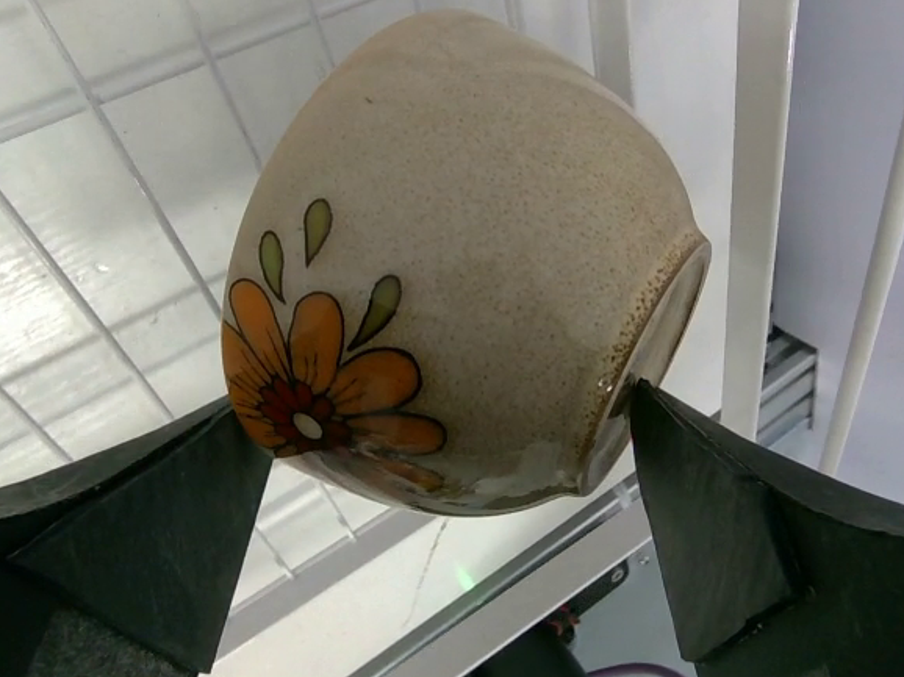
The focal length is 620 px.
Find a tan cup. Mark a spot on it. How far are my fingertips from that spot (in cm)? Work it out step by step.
Where the fingertips would meet: at (451, 399), depth ≈ 14.9 cm
Tan cup: at (469, 246), depth ≈ 9.8 cm
Forward = object depth - fingertip depth = 9.8 - 14.9 = -5.1 cm
Right of the fingertips ≈ 0.5 cm
Down from the fingertips ≈ -3.1 cm
Total distance = √(forward² + right² + down²) = √((-5.1)² + 0.5² + (-3.1)²) = 6.0 cm
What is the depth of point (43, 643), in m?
0.071
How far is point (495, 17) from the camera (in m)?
0.212
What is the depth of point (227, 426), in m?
0.121
